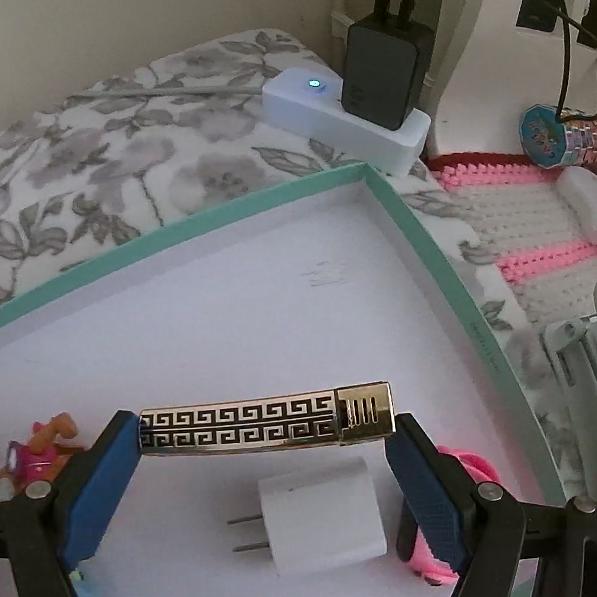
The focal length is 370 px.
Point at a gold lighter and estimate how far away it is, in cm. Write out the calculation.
Position in the image: (265, 419)
Opposite edges: (262, 398), (268, 450)
Span in the image = √((268 − 262)² + (450 − 398)²) = 52 px
True span ≈ 1.5 cm
Distance = focal length × true span / span in the image = 370 × 1.5 / 52 = 10.7 cm
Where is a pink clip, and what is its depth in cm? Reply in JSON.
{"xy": [483, 470], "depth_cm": 12.4}
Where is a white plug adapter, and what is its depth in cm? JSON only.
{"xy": [322, 514], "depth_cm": 11.5}
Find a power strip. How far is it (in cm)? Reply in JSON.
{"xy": [343, 126], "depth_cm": 20.8}
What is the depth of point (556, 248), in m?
0.202
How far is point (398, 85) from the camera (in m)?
0.163
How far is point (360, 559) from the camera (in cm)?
10.9
